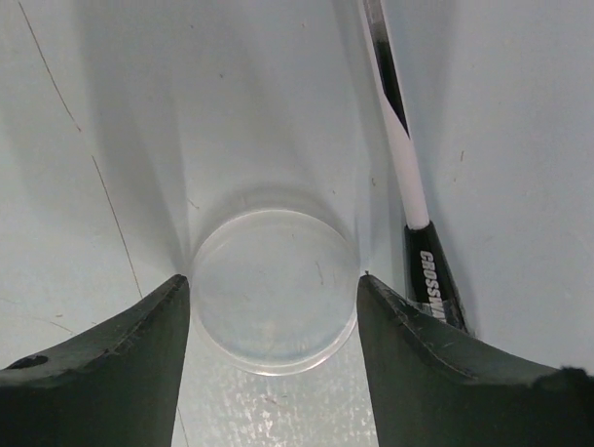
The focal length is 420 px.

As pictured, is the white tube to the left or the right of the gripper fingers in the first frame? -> Right.
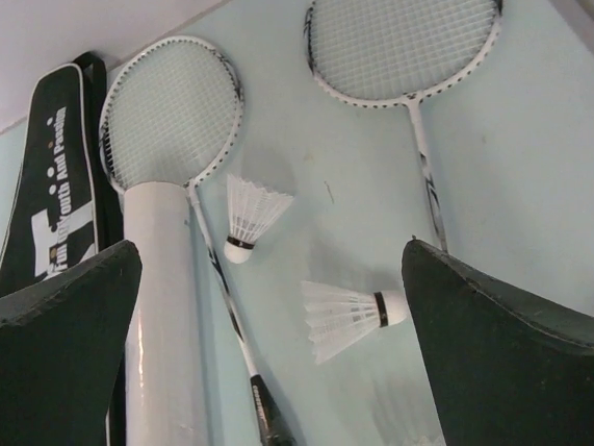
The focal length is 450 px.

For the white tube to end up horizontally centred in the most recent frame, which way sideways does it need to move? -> Right.
